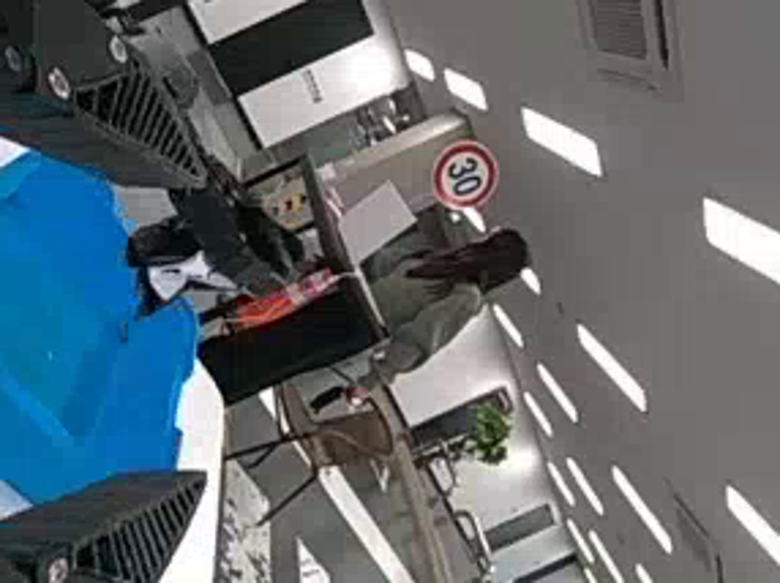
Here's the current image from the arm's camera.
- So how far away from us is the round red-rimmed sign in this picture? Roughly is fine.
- Roughly 13 ft
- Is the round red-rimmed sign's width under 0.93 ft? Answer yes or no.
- No
